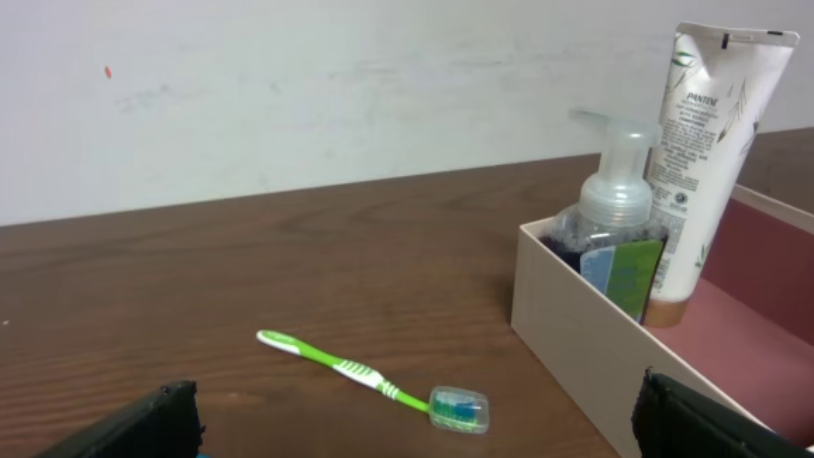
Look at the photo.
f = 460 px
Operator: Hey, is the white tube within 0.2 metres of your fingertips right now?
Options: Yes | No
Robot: No
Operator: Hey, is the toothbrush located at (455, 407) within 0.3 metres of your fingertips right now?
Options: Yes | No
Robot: Yes
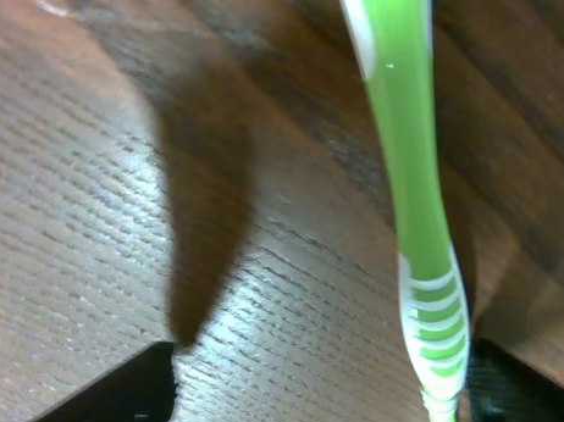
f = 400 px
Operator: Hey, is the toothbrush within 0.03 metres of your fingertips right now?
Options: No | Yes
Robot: No
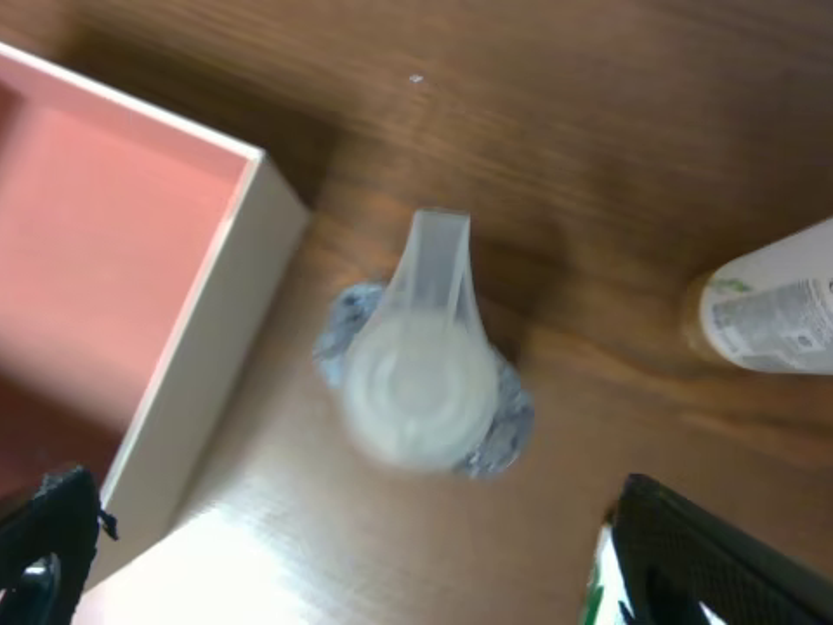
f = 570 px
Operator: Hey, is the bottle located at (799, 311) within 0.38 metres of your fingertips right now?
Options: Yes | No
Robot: Yes
